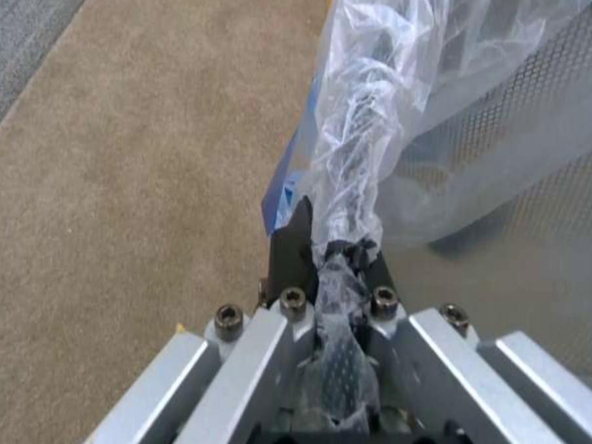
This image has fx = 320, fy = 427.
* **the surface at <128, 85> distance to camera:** 56.6 centimetres
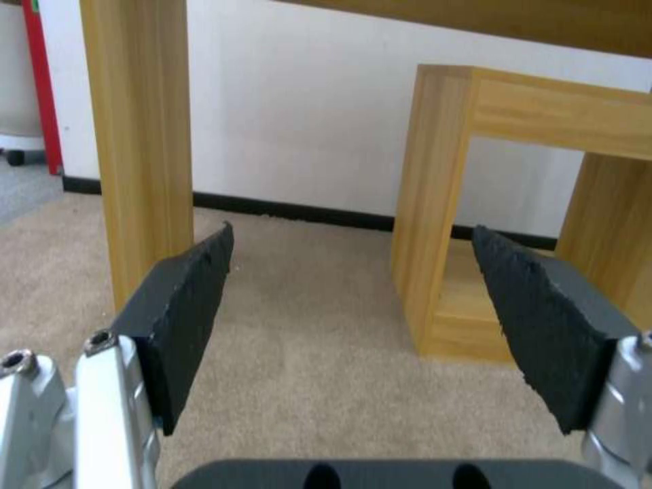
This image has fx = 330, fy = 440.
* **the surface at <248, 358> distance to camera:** 69.1 centimetres
